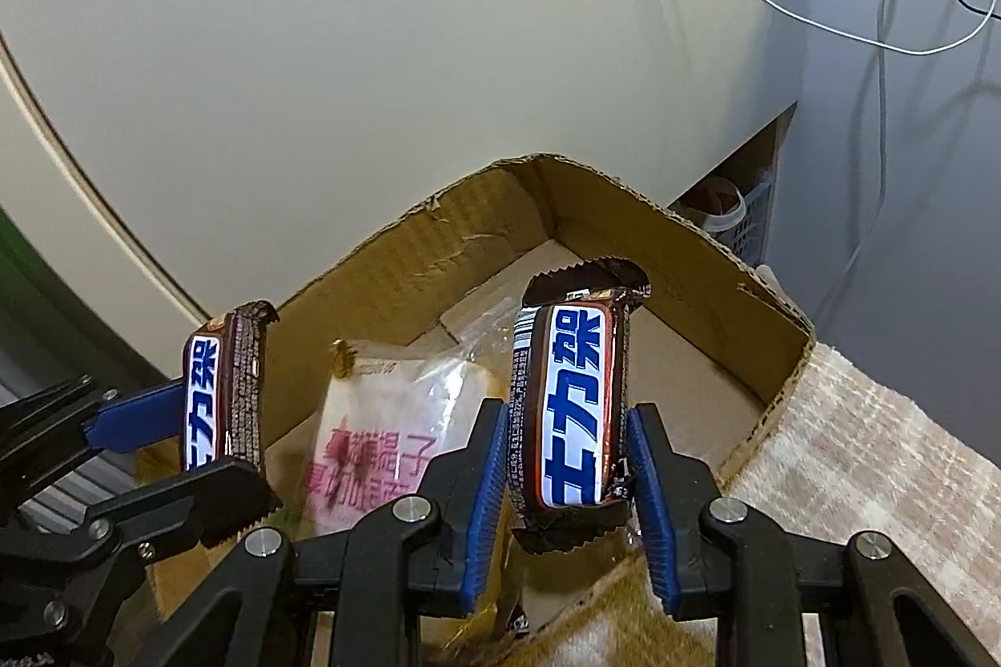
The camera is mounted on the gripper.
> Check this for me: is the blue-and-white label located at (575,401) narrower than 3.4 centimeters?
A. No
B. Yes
B
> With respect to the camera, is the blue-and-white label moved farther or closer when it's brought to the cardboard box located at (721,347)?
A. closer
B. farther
B
